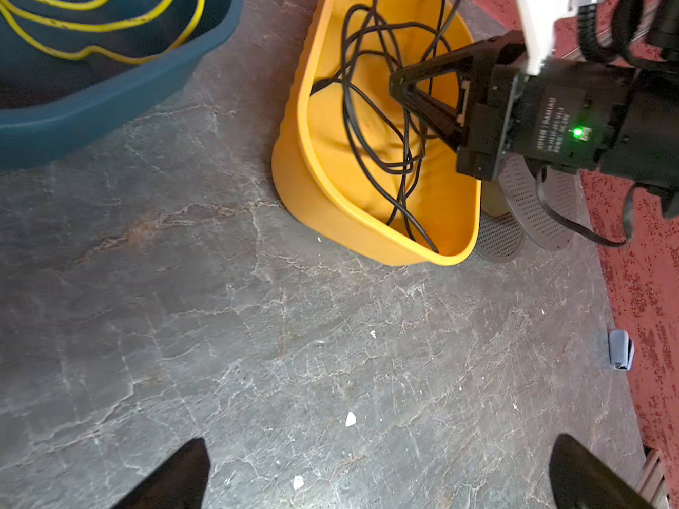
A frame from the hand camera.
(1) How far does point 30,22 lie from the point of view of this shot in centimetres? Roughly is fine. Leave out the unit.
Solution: 19
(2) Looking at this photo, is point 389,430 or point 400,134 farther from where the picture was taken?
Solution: point 400,134
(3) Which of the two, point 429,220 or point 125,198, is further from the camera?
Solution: point 429,220
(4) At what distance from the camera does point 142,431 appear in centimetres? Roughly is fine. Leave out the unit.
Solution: 18
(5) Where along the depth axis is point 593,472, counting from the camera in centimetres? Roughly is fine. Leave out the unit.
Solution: 7
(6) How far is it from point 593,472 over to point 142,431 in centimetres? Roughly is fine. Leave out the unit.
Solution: 19
